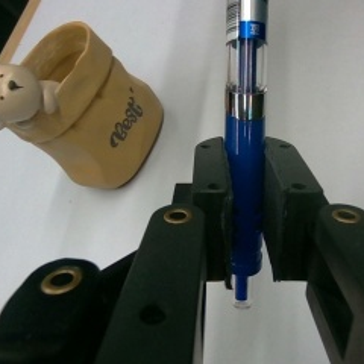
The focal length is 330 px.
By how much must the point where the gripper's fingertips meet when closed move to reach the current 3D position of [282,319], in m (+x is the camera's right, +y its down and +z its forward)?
(0.029, 0.067, 0.039)

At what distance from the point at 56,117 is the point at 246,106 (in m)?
0.12

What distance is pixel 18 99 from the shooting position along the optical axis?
166 millimetres

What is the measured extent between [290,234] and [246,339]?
0.296 ft

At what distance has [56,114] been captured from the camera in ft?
0.61

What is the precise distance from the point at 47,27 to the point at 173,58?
0.26 metres

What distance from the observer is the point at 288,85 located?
0.654 feet

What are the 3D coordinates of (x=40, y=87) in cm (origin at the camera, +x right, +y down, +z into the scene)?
(-7.1, -4.8, 17.4)

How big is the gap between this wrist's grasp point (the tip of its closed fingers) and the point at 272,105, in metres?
0.11

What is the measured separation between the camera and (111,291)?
69 millimetres

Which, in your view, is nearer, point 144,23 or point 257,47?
point 257,47

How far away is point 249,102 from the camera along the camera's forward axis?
0.10m

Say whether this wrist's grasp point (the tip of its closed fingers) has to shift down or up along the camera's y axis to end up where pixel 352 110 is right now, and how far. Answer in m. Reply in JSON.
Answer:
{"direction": "up", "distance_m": 0.035}

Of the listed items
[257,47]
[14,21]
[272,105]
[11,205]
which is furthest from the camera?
[14,21]

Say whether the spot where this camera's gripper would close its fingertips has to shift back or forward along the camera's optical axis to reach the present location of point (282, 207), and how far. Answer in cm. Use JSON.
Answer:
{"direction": "back", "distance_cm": 2.5}

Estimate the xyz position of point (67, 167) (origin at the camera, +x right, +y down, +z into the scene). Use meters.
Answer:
(-0.074, -0.009, 0.224)

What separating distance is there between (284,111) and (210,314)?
4.82 inches

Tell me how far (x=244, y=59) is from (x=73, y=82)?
0.12 m

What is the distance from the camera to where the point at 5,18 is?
235.2 centimetres

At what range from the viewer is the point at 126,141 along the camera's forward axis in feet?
0.71

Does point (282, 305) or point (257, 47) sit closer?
point (257, 47)

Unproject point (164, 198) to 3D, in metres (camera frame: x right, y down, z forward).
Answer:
(-0.011, 0.010, 0.214)

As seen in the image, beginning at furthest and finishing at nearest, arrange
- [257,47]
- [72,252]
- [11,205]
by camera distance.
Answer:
[11,205], [72,252], [257,47]

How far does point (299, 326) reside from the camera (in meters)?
0.14

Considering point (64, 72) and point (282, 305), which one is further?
point (64, 72)

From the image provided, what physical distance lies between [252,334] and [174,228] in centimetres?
10.4

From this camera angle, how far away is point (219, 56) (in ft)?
0.81
